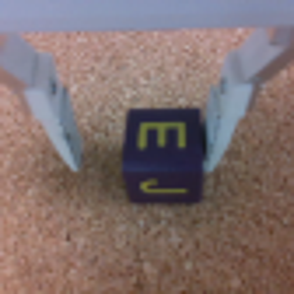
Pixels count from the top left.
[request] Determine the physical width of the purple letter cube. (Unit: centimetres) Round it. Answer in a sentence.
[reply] I'd put it at 4 centimetres.
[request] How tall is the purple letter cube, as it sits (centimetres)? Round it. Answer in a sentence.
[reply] It's 3 centimetres tall.
